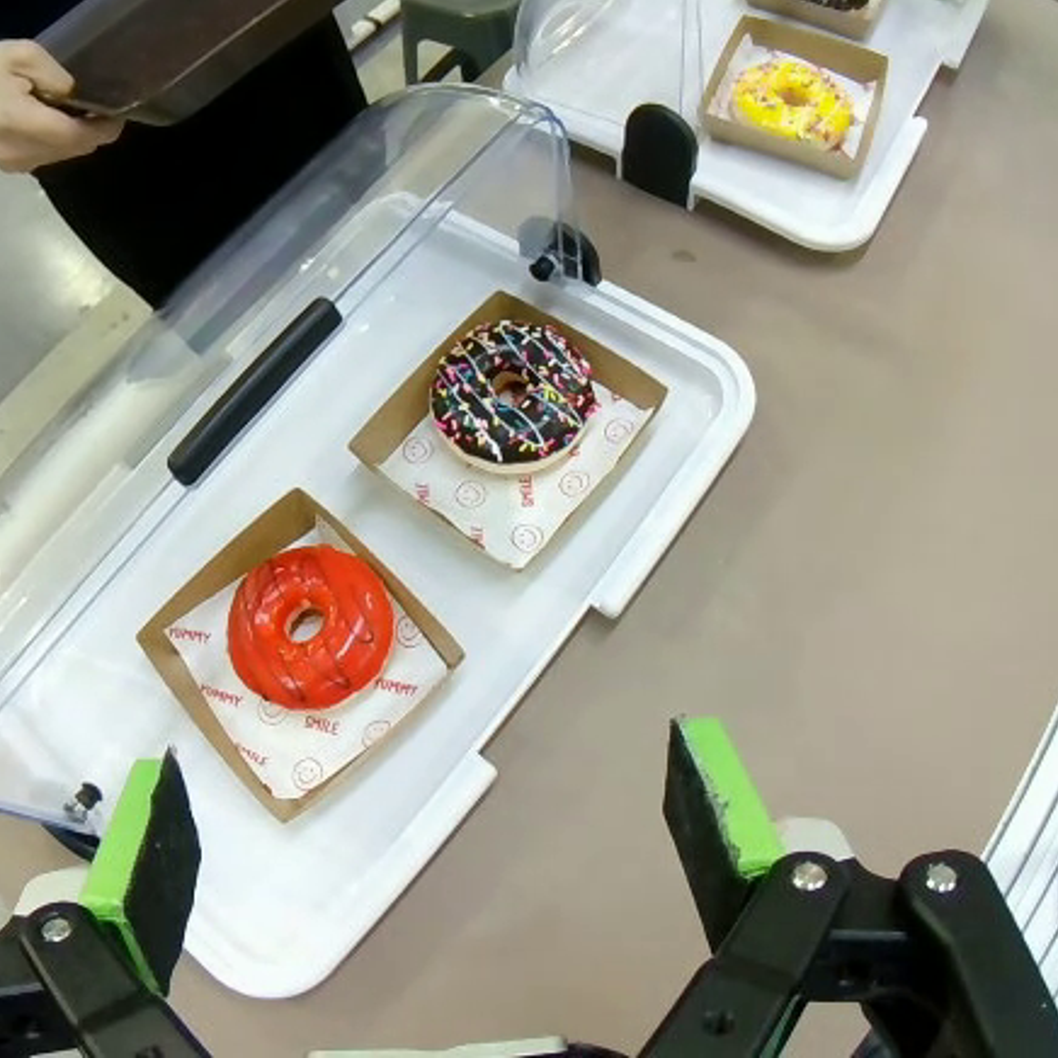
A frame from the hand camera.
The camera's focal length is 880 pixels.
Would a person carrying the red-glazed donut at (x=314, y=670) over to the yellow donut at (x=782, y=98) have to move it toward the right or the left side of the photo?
Right
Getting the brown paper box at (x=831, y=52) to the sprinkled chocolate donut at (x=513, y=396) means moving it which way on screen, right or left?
Left
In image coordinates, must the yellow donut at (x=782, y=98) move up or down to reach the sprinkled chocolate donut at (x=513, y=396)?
Down
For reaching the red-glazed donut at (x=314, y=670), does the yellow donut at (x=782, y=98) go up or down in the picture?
Down
